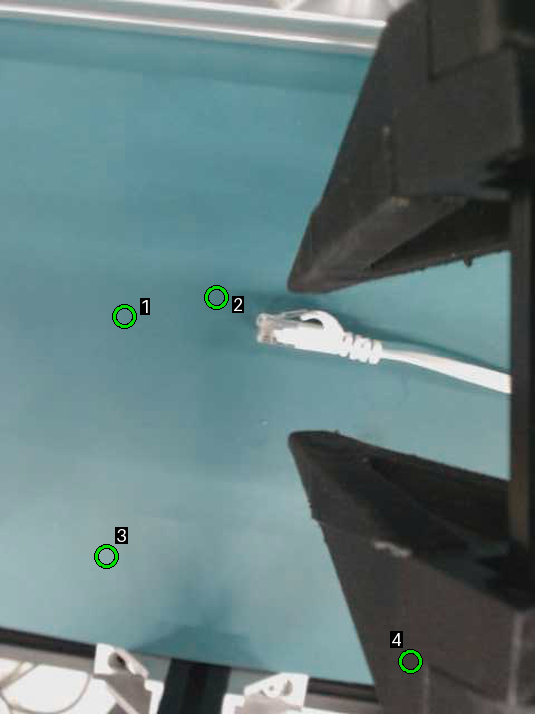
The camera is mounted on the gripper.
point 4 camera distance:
0.081 m
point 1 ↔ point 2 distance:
0.032 m
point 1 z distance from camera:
0.241 m
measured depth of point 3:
0.253 m
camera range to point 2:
0.238 m
